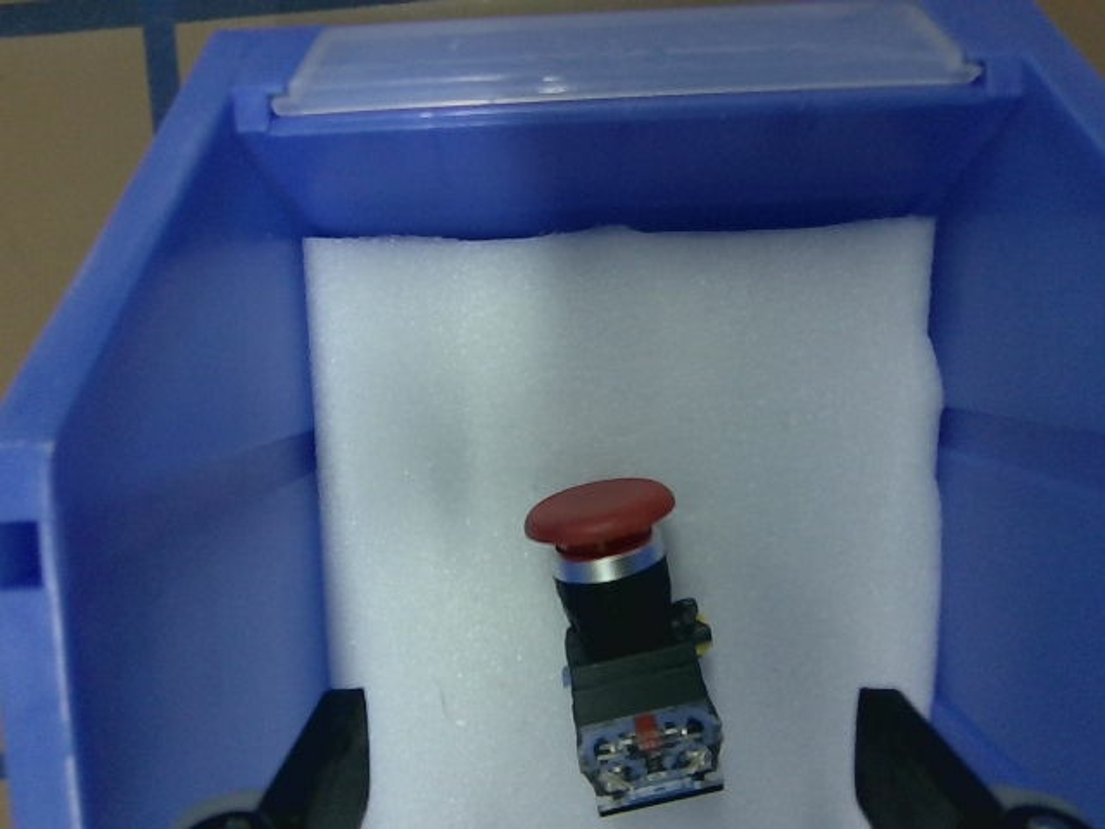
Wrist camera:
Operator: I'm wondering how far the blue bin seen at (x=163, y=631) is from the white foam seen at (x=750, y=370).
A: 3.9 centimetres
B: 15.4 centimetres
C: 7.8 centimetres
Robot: B: 15.4 centimetres
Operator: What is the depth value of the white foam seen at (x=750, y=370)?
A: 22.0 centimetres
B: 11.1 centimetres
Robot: A: 22.0 centimetres
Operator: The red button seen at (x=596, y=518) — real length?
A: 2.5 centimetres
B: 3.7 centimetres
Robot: B: 3.7 centimetres
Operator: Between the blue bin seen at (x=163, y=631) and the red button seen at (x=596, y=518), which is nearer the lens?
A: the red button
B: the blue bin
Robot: B: the blue bin
